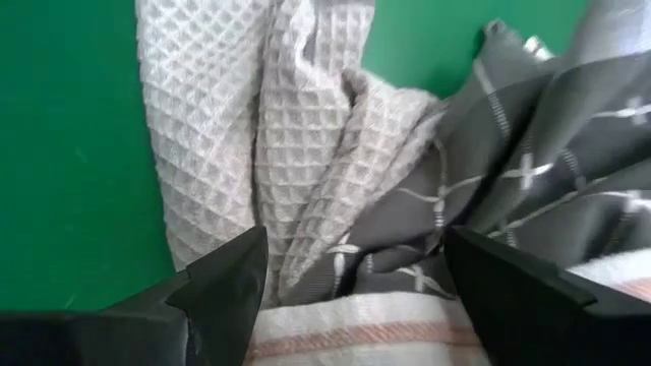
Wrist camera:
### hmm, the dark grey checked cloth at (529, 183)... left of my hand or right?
Right

